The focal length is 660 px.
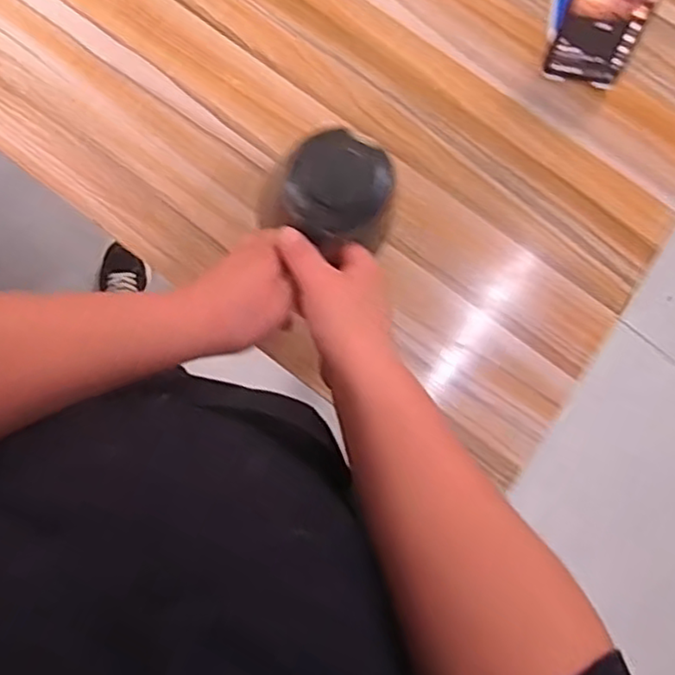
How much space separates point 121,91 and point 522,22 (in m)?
0.43

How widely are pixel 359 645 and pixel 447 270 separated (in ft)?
1.33

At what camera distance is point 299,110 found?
655mm

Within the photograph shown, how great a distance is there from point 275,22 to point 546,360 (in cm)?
43.6

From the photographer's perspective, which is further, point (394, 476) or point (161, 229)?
point (161, 229)

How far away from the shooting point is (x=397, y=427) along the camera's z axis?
0.41 meters

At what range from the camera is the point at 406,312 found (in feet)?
2.22

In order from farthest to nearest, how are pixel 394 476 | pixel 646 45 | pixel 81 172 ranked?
pixel 646 45, pixel 81 172, pixel 394 476

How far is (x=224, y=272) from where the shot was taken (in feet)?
1.49

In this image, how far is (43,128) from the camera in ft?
2.05

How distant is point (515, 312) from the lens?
2.270ft

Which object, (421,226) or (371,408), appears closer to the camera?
(371,408)

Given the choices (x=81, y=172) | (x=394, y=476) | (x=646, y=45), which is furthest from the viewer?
(x=646, y=45)

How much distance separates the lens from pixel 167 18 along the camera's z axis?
0.64m

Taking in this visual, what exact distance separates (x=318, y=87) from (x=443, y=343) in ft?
0.95

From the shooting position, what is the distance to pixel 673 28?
0.72 meters

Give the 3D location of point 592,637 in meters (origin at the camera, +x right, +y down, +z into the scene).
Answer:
(0.111, 0.129, 0.349)

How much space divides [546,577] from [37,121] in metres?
0.59

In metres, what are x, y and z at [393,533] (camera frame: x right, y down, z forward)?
(0.027, 0.101, 0.394)

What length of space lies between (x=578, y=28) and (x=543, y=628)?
55.3 centimetres

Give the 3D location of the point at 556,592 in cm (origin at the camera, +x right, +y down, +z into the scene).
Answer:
(9.9, 11.4, 35.5)

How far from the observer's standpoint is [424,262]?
681 millimetres
